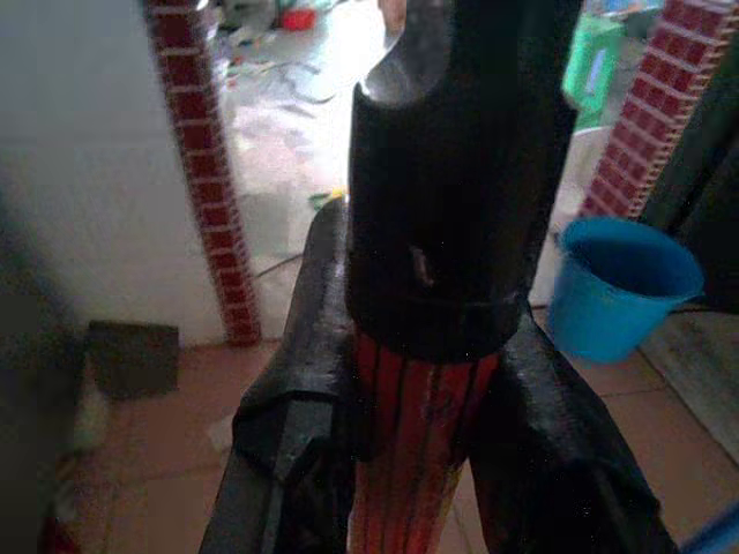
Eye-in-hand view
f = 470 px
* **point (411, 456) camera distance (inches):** 2.8
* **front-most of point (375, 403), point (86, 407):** point (375, 403)
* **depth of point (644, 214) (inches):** 42.0
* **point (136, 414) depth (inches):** 34.7
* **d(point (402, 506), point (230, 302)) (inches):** 35.2
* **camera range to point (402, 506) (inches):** 3.3
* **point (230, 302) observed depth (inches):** 36.7
